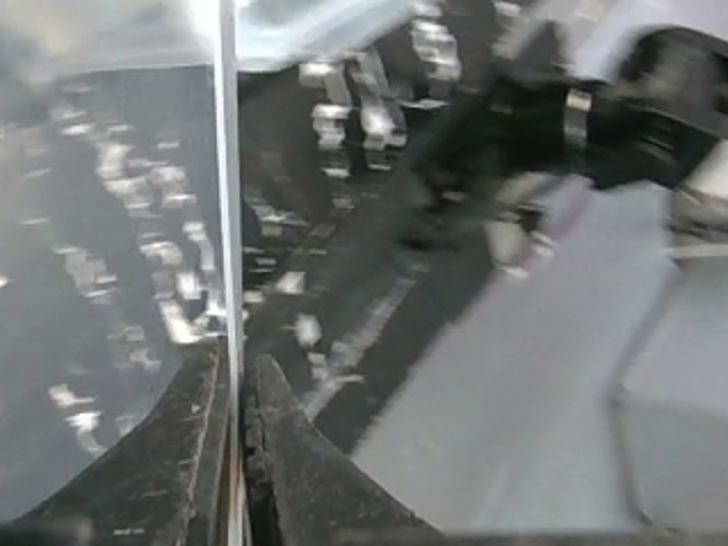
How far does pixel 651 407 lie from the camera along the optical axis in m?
0.792

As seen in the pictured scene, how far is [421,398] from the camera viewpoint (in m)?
0.574

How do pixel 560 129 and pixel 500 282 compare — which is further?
pixel 500 282

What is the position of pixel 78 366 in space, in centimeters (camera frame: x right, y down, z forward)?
(-11.9, 3.9, 36.3)

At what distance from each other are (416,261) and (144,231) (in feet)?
0.706

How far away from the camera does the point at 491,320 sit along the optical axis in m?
0.640

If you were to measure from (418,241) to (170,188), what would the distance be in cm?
20.3

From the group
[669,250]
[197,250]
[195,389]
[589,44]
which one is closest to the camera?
[195,389]

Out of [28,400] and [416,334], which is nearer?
[28,400]

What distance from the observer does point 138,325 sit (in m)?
0.387

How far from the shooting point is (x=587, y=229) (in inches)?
29.58

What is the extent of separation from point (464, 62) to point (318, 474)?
1.712 ft

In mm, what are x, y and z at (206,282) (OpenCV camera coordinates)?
(-75, 4, 419)

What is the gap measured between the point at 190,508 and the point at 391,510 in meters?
0.018

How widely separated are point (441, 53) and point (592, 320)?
0.308m

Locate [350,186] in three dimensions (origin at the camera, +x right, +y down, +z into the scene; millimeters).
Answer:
(-9, -48, 501)

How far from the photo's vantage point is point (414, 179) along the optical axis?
0.550 meters

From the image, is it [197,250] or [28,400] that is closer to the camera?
[28,400]

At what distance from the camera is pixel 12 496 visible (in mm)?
342

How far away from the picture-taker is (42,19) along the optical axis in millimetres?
334

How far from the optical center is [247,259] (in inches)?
17.33

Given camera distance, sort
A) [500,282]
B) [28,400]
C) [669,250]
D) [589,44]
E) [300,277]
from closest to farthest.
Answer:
[28,400], [300,277], [500,282], [589,44], [669,250]

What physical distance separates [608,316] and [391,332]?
0.320 meters
